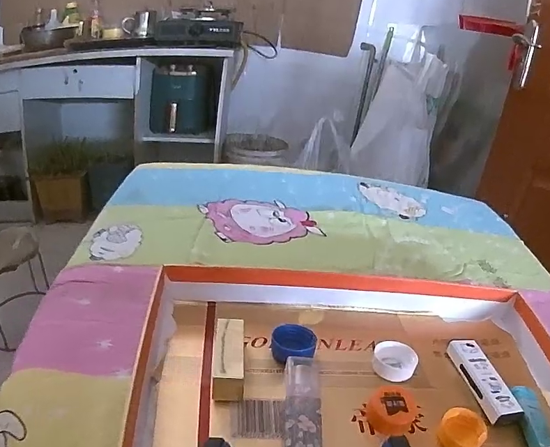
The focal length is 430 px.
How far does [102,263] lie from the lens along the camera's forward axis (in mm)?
357

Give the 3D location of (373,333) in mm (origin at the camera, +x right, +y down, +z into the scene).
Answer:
(74, 81, 306)

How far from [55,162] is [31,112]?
286 millimetres

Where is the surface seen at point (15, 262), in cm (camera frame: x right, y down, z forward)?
(-70.9, 6.1, 102.1)

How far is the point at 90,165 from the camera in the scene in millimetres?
1754

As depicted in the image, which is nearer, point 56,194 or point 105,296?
point 105,296

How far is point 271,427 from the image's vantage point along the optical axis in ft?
0.717

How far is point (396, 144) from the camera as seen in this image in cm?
143.0

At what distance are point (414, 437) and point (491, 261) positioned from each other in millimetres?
299

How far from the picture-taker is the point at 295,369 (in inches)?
9.21

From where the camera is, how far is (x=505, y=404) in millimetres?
234

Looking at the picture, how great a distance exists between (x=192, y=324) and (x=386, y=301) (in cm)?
15.2

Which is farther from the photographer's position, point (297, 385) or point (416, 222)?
point (416, 222)

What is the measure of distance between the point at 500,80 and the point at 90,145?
1.699m

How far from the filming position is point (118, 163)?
1752 mm

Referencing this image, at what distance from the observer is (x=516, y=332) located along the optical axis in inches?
12.48

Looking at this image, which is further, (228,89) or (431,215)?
(228,89)

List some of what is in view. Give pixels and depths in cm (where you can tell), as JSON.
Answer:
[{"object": "white cap", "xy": [395, 360], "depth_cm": 26.8}, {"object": "blue cap", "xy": [294, 340], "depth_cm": 27.6}, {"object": "clear patterned box", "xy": [301, 436]}, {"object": "gold bar-shaped box", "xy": [229, 357], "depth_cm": 24.1}, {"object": "counter", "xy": [63, 330], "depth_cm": 27.6}, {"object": "dark label", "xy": [393, 410], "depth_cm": 22.3}]
